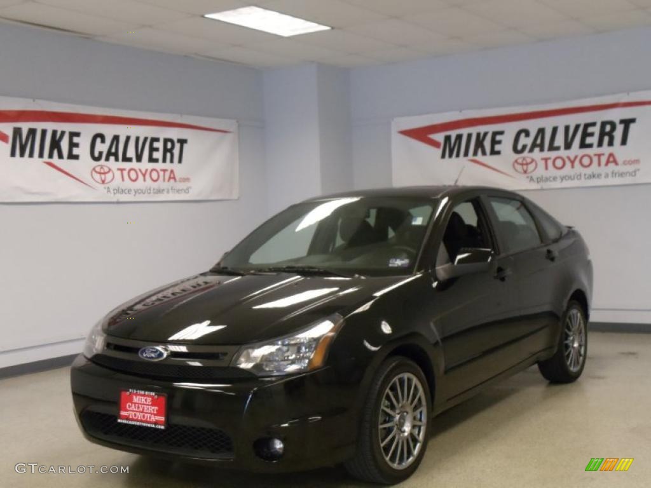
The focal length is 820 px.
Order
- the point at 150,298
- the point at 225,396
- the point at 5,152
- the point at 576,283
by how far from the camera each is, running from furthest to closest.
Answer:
the point at 5,152, the point at 576,283, the point at 150,298, the point at 225,396

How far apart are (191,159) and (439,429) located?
14.7 feet

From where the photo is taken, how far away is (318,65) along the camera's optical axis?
845cm

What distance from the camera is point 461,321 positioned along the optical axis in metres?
3.97

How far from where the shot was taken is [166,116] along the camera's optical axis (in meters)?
7.69

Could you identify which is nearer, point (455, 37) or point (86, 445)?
point (86, 445)

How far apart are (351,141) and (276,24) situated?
99.7 inches

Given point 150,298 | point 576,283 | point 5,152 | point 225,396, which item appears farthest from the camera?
point 5,152

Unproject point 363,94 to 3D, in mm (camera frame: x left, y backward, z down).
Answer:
(-418, -8922, -1622)

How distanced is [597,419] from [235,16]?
3969 mm

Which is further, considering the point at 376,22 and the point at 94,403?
the point at 376,22

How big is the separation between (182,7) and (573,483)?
4.25 meters

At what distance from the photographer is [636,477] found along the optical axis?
3.56m

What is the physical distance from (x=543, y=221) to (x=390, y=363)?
2163mm

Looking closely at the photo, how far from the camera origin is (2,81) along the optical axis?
6316 mm

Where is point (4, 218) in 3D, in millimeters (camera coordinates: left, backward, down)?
(2474, -6324, -199)

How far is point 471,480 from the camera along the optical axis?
356 cm

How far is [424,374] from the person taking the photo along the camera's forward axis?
12.3 ft

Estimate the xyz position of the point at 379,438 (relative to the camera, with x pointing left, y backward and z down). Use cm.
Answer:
(-22, -337, 80)

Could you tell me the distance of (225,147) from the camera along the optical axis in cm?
834

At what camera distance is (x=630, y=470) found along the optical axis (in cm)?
365

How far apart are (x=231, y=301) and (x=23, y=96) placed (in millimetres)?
3767
